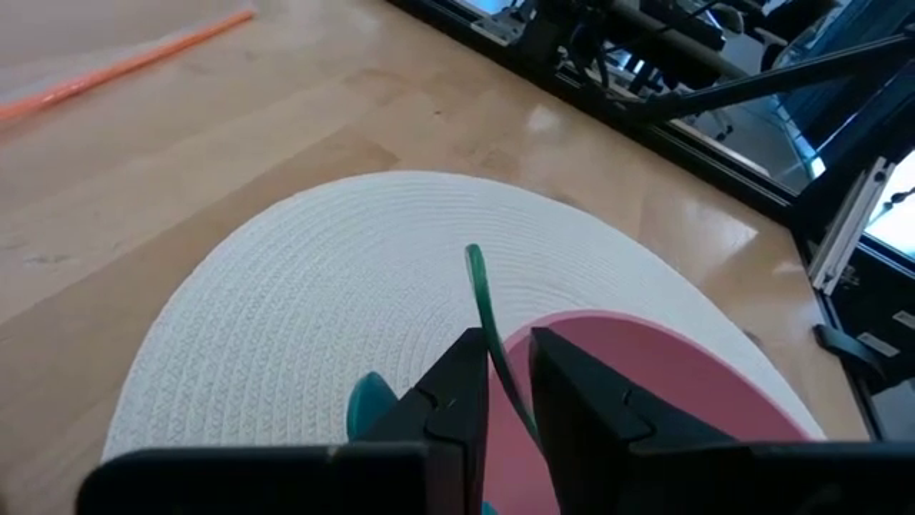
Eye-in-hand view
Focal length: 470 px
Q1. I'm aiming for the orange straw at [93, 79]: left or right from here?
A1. left

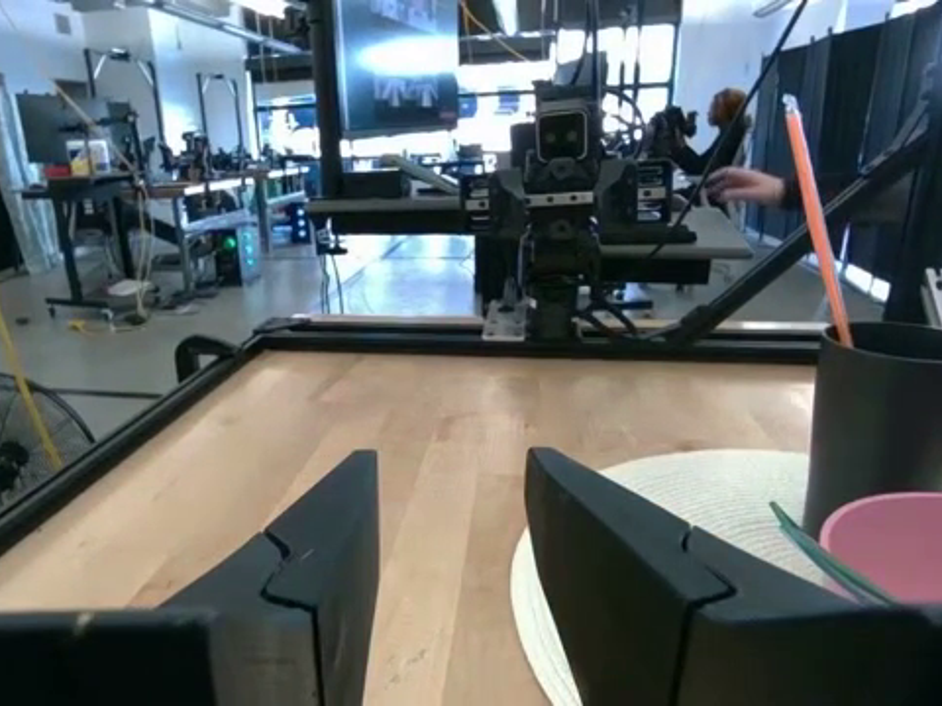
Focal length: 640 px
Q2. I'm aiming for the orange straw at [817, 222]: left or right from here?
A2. right

